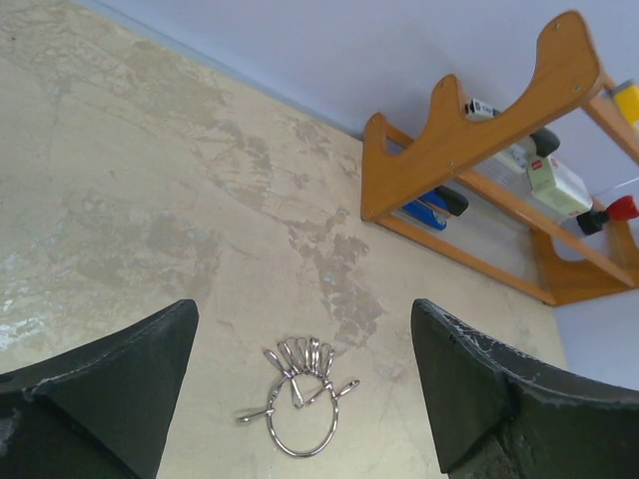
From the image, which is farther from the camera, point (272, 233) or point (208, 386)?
point (272, 233)

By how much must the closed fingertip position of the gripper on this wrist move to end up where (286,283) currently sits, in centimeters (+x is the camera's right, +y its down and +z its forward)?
(-3.5, 2.1, 28.8)

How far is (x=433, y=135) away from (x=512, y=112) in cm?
10.5

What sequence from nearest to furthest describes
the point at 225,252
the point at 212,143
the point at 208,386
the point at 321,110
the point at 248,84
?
the point at 208,386
the point at 225,252
the point at 212,143
the point at 248,84
the point at 321,110

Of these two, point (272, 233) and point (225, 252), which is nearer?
point (225, 252)

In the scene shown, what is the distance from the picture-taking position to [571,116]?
60.9 centimetres

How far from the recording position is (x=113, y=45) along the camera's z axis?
0.41 metres

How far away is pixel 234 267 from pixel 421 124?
1.323 ft

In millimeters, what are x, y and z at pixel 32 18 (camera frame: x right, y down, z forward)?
(-282, -217, 372)

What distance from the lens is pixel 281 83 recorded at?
0.55 metres

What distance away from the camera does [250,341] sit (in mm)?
386

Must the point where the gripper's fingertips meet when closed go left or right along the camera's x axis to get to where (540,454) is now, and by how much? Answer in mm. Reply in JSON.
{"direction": "right", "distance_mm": 44}

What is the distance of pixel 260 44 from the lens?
1.626 feet

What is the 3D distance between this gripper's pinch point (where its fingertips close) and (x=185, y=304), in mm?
43

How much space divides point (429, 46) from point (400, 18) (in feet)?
0.19

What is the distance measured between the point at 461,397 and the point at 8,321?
0.33m

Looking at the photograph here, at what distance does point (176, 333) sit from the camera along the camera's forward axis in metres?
0.13

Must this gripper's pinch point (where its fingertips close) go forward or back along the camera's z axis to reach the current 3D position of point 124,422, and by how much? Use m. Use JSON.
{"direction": "back", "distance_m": 0.055}

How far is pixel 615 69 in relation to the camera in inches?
20.53

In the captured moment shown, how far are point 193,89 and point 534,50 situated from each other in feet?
1.44

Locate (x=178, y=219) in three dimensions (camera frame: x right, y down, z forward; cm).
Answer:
(-14.6, -2.4, 38.7)

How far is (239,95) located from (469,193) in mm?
477

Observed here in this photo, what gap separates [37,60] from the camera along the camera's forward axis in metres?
0.36

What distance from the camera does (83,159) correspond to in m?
0.35

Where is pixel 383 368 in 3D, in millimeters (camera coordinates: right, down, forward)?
(73, 154, 475)

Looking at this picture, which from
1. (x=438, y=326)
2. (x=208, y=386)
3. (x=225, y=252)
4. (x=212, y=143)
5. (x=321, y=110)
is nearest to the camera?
(x=438, y=326)
